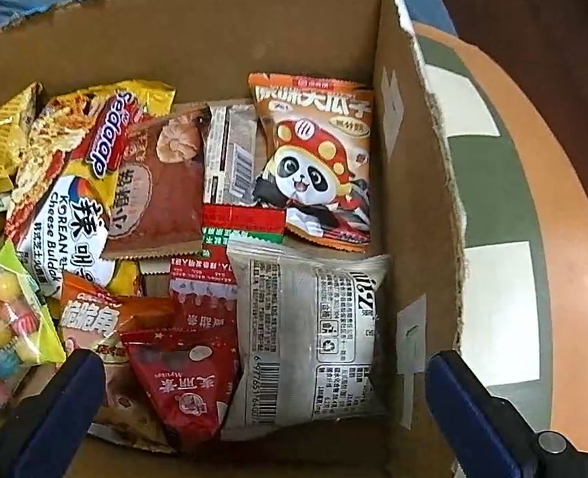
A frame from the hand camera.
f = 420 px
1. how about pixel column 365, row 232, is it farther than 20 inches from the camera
no
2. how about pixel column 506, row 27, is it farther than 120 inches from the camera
no
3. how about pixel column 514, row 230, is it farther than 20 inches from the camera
no
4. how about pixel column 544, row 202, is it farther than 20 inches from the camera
no
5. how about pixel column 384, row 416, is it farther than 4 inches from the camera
yes
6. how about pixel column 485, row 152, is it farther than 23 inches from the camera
no
